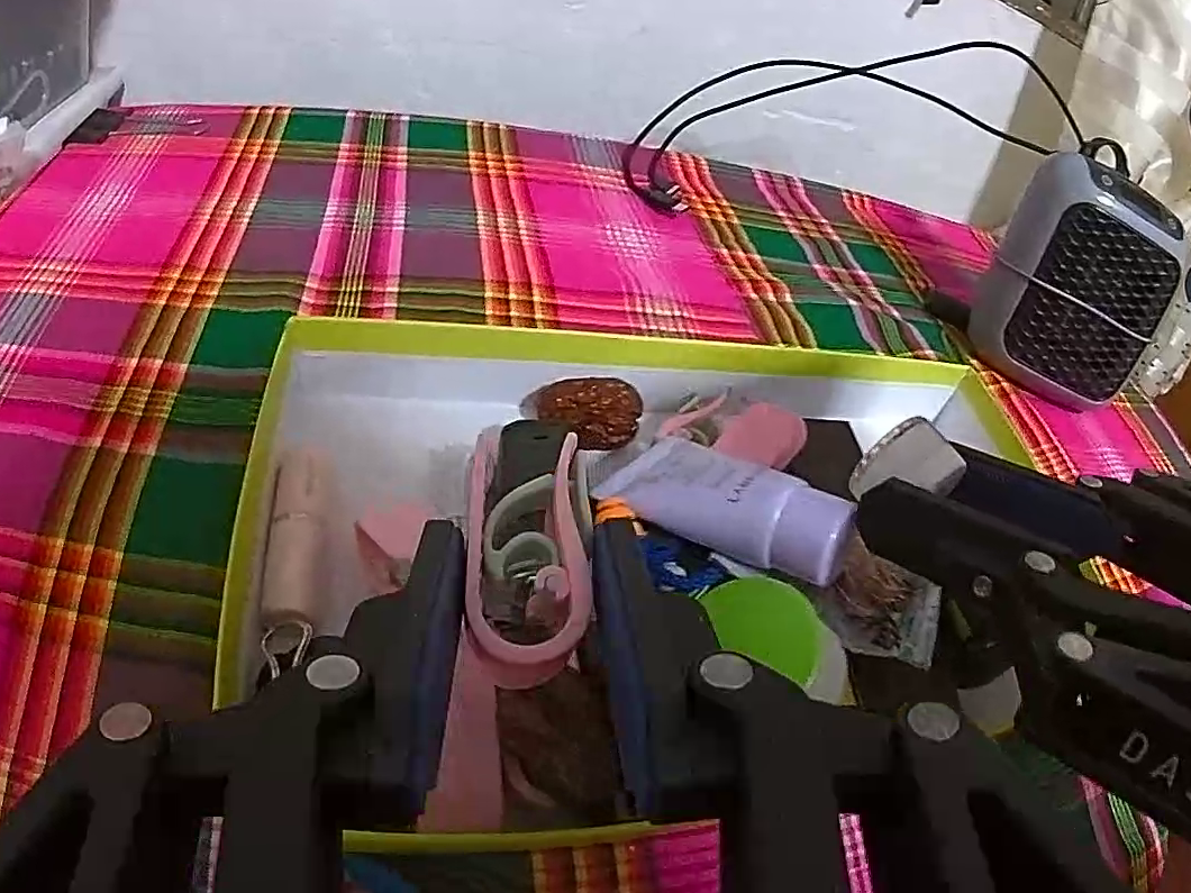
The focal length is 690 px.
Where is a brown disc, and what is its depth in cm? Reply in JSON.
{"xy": [582, 408], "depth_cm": 22.0}
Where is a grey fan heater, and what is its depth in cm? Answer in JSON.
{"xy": [1082, 290], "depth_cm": 27.7}
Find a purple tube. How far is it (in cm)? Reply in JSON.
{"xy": [739, 509], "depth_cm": 16.1}
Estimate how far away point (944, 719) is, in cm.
6.4
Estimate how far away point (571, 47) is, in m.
0.510
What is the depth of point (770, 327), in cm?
31.5
